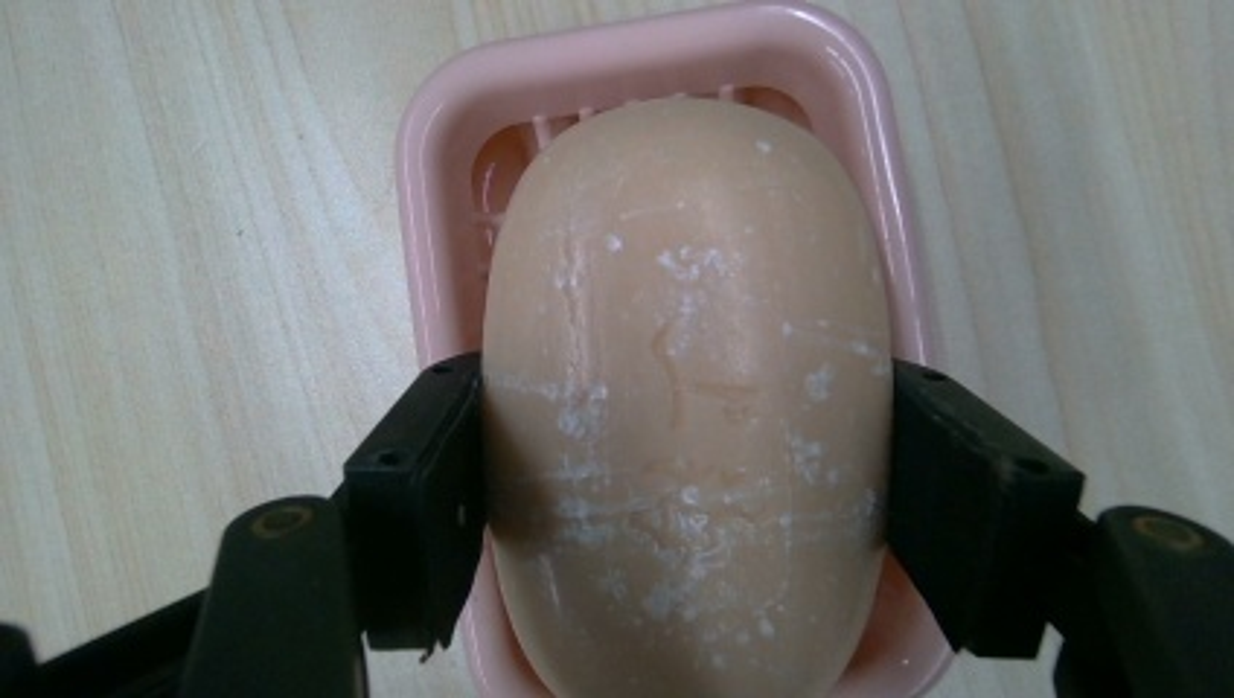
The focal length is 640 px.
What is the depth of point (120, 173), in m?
0.144
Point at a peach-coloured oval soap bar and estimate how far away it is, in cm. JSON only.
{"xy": [688, 359], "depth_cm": 7.3}
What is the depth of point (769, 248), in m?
0.074
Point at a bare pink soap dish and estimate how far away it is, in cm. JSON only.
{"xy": [772, 56], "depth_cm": 10.7}
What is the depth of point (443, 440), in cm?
7.1
